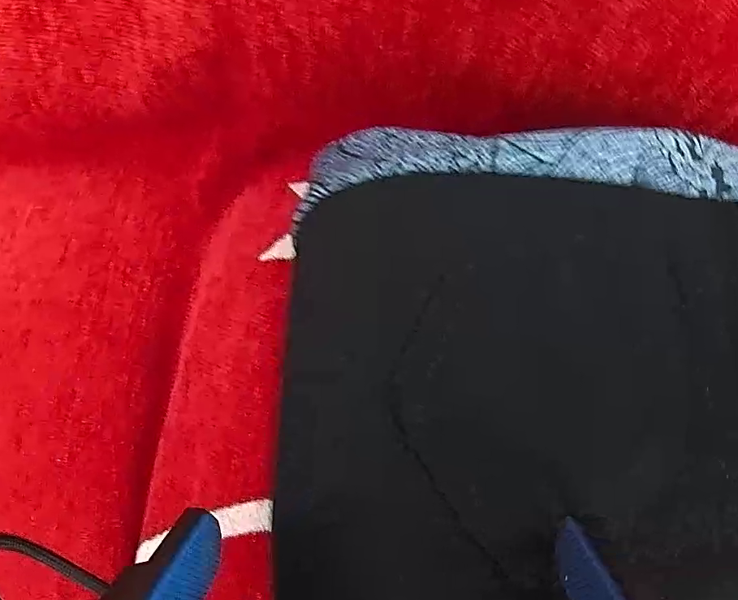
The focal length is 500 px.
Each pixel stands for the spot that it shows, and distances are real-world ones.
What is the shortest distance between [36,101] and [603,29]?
273mm

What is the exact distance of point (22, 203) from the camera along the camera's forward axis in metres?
0.254

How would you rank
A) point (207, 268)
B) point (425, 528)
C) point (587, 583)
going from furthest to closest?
point (207, 268) > point (425, 528) > point (587, 583)

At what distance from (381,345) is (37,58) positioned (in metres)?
0.224

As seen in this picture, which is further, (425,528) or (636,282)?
(636,282)

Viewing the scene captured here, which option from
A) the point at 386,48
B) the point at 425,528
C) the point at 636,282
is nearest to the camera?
the point at 425,528

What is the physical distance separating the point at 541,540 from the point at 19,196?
32.6 cm

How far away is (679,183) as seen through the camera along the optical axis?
0.544 feet

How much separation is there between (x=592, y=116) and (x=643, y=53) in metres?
0.044

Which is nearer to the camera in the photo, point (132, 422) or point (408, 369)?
point (408, 369)

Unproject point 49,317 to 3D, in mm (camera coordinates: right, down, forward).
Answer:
(-170, 3, 230)

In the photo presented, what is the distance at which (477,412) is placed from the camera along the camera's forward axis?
0.427 ft

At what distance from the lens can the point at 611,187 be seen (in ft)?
0.539

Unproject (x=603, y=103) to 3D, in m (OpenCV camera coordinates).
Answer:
(0.106, -0.095, 0.204)

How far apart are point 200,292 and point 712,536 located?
251mm

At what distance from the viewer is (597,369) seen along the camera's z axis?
13.4cm

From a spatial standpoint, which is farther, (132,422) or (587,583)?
(132,422)

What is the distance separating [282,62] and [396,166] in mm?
85

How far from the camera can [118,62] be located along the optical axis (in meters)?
0.200

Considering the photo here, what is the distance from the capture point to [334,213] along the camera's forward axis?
16.7 centimetres

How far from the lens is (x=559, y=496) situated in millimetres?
118

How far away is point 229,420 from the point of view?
21.6 cm

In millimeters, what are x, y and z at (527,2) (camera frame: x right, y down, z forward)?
(61, -122, 170)
